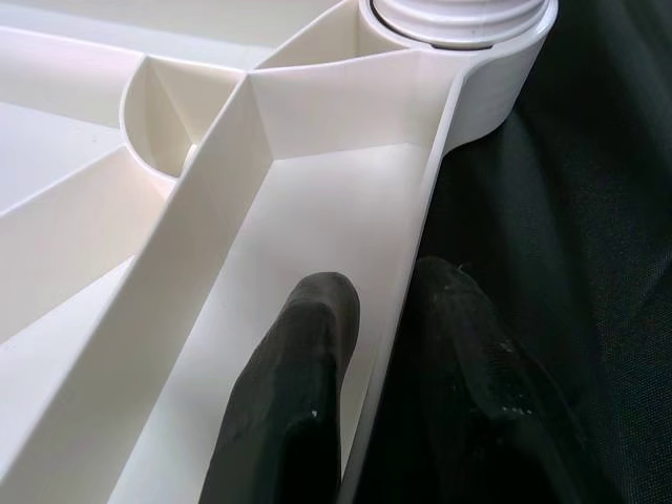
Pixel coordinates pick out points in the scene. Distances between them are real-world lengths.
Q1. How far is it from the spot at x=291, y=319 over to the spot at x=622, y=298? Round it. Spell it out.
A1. Four inches.

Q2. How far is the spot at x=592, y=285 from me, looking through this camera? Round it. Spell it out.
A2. Five inches.

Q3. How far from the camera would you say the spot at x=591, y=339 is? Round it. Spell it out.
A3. Five inches.

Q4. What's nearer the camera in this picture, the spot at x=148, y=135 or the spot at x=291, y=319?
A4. The spot at x=291, y=319.

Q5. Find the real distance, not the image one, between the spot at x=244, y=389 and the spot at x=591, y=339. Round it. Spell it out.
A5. Four inches.

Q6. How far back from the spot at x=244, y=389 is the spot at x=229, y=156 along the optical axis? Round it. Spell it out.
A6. Three inches.

